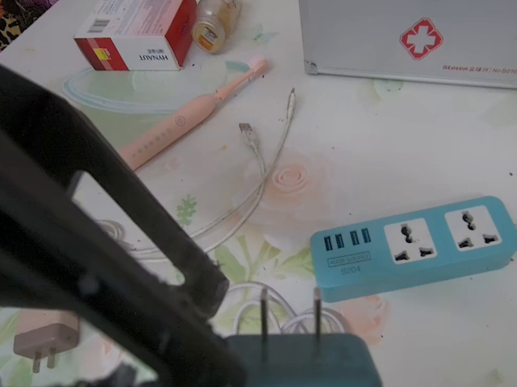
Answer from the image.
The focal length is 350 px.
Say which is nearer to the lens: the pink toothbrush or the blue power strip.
the blue power strip
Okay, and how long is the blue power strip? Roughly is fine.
156 mm
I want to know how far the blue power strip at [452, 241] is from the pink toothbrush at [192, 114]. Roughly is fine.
300 mm
